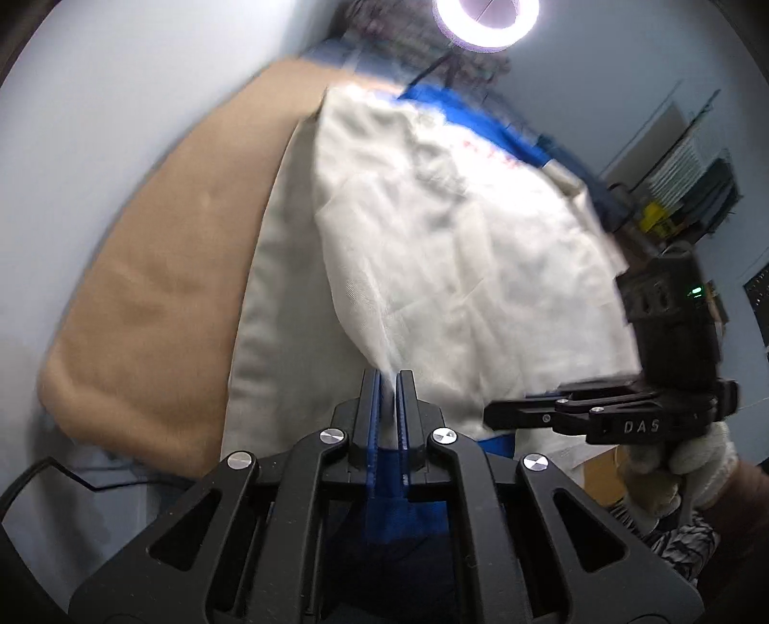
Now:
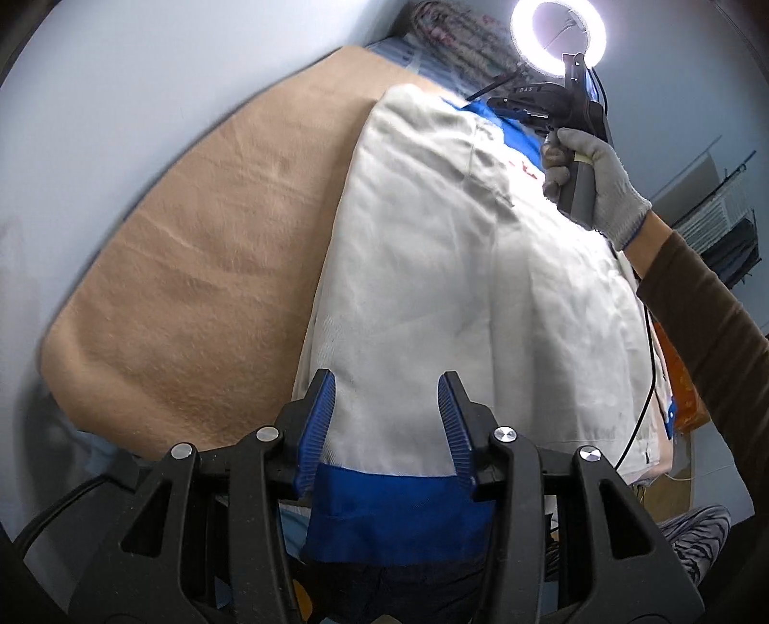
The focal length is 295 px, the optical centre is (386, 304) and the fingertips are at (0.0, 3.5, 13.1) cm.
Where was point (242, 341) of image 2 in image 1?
[190, 351]
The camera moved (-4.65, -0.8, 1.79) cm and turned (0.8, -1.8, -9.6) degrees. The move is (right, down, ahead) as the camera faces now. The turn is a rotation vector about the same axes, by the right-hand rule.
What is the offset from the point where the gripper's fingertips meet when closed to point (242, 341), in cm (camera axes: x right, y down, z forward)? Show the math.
Same point in image 1: (190, 351)
Lens distortion: too large to triangulate
Estimated depth ≈ 13.6 cm
Right of the camera ≈ -7.3 cm
Down from the camera ≈ 1.9 cm
Offset = (right, down, depth) - fingertips = (-7.3, 1.9, 13.6) - (0.0, 3.5, 13.1) = (-7.3, -1.6, 0.5) cm
Between the fingers? no
